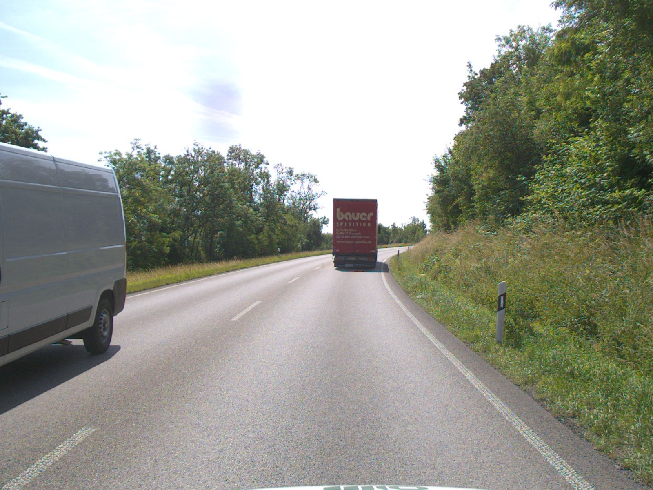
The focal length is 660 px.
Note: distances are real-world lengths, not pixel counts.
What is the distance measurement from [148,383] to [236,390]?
103 centimetres

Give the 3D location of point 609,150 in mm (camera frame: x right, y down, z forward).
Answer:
(7946, -2528, 18329)

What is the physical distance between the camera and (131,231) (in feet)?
33.7

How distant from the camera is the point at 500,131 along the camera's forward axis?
1119 inches

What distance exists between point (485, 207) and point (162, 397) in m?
27.2

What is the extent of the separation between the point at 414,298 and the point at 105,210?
11.0m

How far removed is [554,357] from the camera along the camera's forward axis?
327 inches

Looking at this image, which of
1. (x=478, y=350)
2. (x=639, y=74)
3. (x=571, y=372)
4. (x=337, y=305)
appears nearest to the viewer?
(x=571, y=372)

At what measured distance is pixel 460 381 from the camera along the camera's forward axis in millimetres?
7428

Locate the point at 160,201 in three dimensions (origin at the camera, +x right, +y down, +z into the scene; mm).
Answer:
(-16839, -4216, 67345)

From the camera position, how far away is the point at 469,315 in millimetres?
13873

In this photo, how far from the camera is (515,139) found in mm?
27807

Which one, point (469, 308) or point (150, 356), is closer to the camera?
point (150, 356)

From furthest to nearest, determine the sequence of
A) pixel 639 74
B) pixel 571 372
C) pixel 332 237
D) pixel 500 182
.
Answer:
pixel 332 237, pixel 500 182, pixel 639 74, pixel 571 372

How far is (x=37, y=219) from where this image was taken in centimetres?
749

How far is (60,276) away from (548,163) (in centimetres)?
2224

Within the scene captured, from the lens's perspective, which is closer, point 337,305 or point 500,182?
point 337,305

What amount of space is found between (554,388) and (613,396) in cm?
83

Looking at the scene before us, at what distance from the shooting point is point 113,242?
942cm

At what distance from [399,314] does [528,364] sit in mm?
6384

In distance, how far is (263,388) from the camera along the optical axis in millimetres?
7051

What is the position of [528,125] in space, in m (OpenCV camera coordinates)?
(8.82, -4.96, 28.52)

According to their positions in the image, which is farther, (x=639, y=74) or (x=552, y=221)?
(x=552, y=221)
